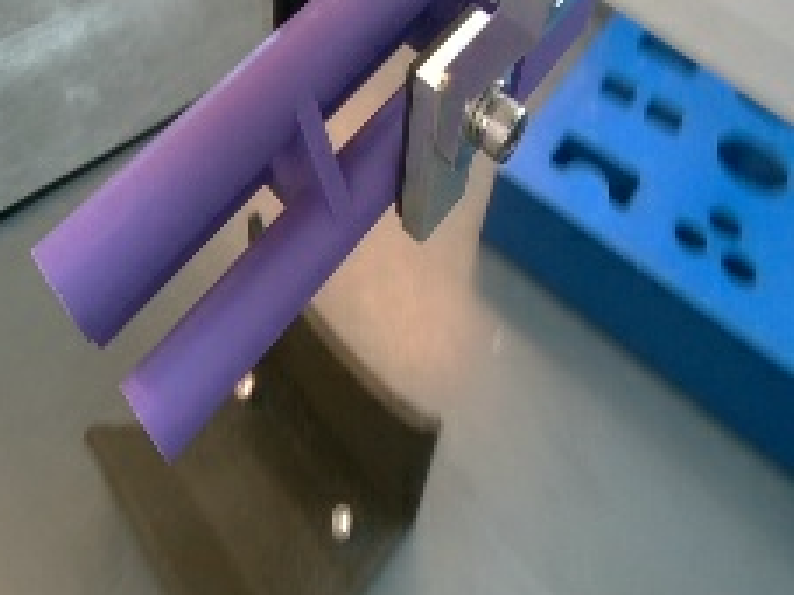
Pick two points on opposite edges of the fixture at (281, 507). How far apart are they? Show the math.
Actual size ~ 12.2 cm
Edge pixels: (158, 574), (435, 424)
Size in pixels = sqrt((435 - 158)**2 + (574 - 424)**2) = 315 px
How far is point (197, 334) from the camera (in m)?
0.10
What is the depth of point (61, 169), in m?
0.38
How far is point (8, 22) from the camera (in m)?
0.37
